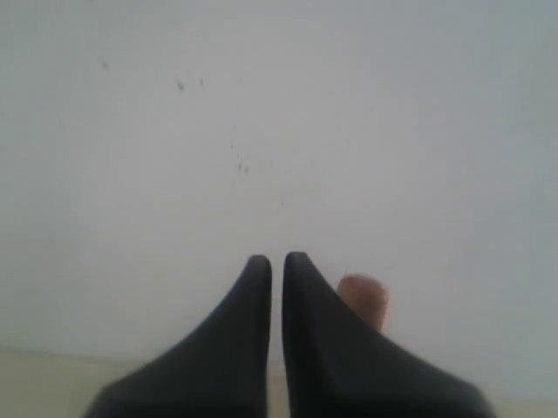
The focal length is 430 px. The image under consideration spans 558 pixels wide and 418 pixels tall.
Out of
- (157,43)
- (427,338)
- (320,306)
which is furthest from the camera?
(427,338)

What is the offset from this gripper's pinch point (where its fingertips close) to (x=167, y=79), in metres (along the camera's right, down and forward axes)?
(-0.141, -0.172, 0.429)

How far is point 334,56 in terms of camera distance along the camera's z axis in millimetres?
563

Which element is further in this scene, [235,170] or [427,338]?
[427,338]

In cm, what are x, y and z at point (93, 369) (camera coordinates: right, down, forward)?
(-25.6, 25.1, 60.4)

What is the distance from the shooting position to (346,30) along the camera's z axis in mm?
558

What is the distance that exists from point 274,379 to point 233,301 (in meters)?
0.65

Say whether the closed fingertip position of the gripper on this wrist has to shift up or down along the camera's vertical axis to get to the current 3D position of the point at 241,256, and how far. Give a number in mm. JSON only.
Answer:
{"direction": "down", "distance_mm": 65}

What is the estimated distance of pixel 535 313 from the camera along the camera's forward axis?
700 millimetres

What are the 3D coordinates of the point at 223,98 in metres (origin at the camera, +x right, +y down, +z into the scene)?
(-0.070, -0.119, 0.561)

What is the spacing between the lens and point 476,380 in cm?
71.8

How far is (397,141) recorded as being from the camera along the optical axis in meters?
0.60

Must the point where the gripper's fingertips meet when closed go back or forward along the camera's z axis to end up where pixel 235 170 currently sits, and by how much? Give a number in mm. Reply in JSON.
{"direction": "forward", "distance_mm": 467}

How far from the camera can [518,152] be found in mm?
625

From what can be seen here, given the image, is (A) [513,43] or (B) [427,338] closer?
(A) [513,43]

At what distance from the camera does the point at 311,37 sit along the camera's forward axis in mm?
555

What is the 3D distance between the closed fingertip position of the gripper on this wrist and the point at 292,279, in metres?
0.02

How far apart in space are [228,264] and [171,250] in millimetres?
84

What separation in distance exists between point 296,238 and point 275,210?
0.05 metres

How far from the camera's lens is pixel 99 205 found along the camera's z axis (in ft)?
1.90

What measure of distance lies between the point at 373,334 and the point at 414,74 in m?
0.56

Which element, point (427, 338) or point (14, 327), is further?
point (427, 338)

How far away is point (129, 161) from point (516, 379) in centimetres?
71.4

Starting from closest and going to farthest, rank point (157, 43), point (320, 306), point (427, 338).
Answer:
point (320, 306) < point (157, 43) < point (427, 338)

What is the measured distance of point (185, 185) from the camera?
584mm

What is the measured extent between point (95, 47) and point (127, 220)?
226 millimetres

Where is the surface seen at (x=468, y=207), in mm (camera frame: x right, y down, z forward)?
(282, 27, 638)
